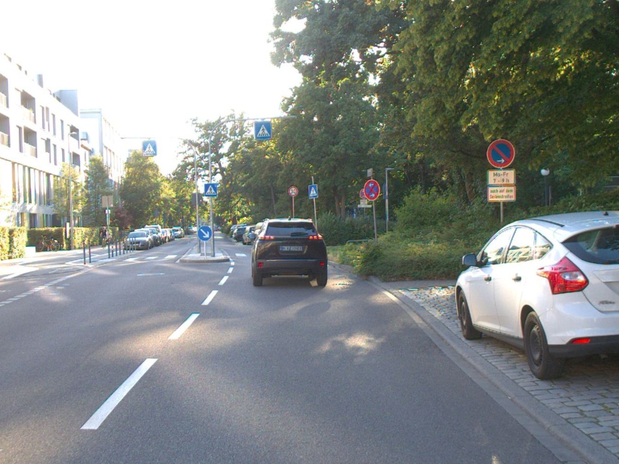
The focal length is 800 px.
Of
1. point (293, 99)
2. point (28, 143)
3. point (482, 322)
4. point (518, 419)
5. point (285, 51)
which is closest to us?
point (518, 419)

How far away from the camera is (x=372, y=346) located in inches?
389

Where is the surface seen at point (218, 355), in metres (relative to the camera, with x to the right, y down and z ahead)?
(-1.04, 1.34, 9.09)

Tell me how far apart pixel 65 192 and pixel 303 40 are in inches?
2083

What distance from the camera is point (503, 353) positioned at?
902 centimetres

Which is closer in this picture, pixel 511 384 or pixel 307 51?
pixel 511 384

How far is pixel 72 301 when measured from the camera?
53.3 ft

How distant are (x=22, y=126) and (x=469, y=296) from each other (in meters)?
60.3

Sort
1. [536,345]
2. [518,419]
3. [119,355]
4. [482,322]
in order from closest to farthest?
[518,419]
[536,345]
[119,355]
[482,322]

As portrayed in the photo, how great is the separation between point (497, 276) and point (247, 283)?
10967 mm

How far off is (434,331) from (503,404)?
4241 mm

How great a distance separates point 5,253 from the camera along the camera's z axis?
42.5 meters

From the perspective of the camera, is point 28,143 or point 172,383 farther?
point 28,143

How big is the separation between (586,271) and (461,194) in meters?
20.8

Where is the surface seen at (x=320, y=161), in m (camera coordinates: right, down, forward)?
(0.68, -4.29, 50.75)

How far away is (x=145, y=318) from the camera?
12418mm

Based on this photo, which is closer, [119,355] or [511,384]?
[511,384]

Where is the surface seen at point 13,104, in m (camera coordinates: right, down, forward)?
(-23.27, -9.57, 61.53)

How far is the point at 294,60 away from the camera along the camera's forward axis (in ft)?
88.1

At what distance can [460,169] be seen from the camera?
89.9ft

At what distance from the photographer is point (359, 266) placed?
72.7ft

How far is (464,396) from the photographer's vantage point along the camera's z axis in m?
7.10

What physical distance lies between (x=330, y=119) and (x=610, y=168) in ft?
130
